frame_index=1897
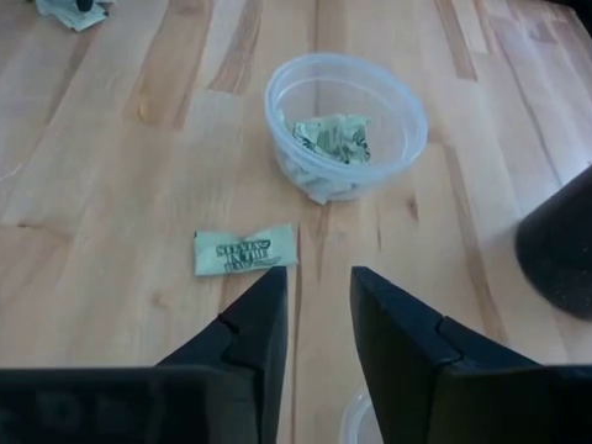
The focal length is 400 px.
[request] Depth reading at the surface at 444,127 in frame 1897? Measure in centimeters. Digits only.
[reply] 34.7
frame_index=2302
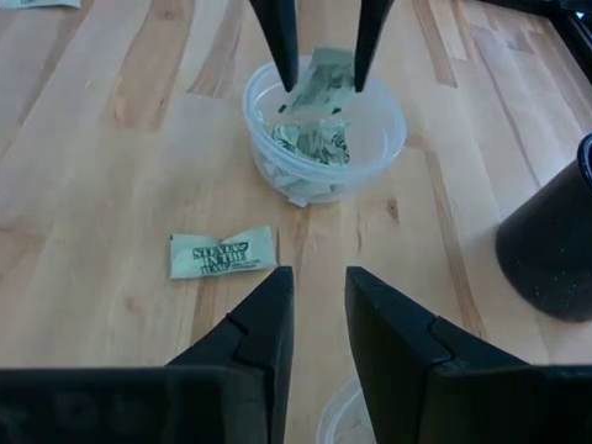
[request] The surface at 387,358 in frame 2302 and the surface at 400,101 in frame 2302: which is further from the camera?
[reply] surface at 400,101 in frame 2302
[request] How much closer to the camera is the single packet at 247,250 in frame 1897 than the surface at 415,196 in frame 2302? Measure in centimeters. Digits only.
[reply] 6.0
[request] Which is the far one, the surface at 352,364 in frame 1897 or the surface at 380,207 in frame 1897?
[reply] surface at 380,207 in frame 1897
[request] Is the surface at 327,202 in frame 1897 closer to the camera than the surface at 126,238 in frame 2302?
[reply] No
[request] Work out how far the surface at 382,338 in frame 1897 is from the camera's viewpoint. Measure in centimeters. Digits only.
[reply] 8.1
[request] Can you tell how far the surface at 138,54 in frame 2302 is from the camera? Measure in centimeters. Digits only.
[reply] 32.2
